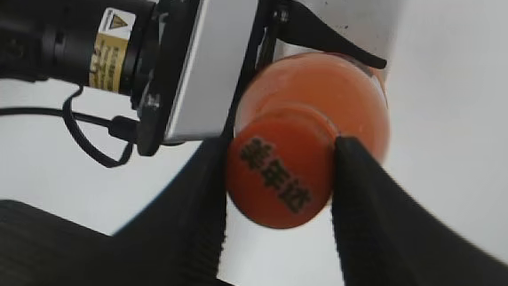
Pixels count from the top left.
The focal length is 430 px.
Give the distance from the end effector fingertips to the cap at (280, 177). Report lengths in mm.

13

